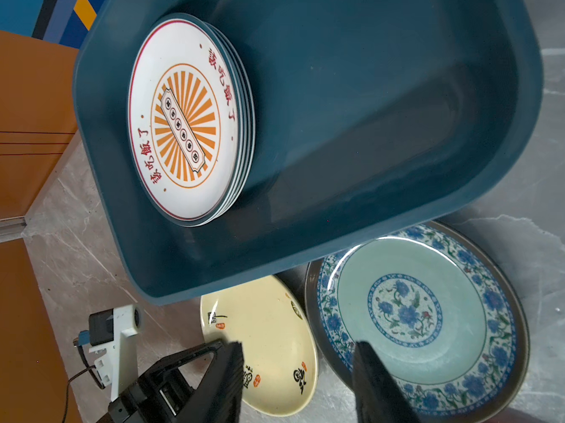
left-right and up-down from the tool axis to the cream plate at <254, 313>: Left: 43 millimeters, then down: 155 millimeters.
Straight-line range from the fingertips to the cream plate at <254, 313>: 223 millimeters.
